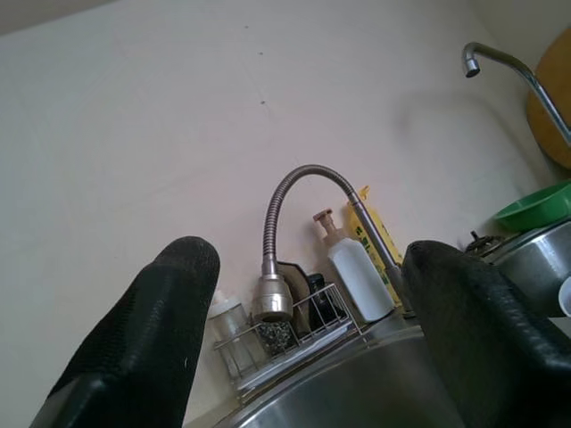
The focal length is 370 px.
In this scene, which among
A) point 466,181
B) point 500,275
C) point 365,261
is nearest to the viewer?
point 500,275

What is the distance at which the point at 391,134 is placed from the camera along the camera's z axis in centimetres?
75.6

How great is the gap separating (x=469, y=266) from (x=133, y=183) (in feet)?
2.039

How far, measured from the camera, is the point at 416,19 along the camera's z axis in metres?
0.845

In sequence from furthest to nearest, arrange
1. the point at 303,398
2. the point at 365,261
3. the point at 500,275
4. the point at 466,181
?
the point at 466,181
the point at 365,261
the point at 303,398
the point at 500,275

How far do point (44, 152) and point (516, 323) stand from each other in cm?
72.3

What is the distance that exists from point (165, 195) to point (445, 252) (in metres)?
0.586

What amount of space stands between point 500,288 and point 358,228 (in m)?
0.555

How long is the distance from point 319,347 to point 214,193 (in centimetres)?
30.3

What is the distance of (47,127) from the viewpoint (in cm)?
63.5

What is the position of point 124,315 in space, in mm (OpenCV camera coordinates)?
(-28, 17, 63)

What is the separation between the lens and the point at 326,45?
0.801m

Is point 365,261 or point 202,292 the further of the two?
point 365,261

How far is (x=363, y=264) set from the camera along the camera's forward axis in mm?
569

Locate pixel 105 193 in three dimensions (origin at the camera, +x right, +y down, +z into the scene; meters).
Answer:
(-0.303, -0.036, 0.605)

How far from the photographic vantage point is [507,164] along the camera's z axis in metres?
0.783

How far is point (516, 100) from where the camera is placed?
825 mm

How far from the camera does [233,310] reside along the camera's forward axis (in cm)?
54.8

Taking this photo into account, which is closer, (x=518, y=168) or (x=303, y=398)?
(x=303, y=398)

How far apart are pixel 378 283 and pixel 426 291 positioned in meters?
0.497

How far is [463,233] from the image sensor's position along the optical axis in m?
0.699

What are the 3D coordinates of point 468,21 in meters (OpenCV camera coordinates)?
(0.427, -0.458, 0.856)

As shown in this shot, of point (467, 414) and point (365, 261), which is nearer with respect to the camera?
point (467, 414)
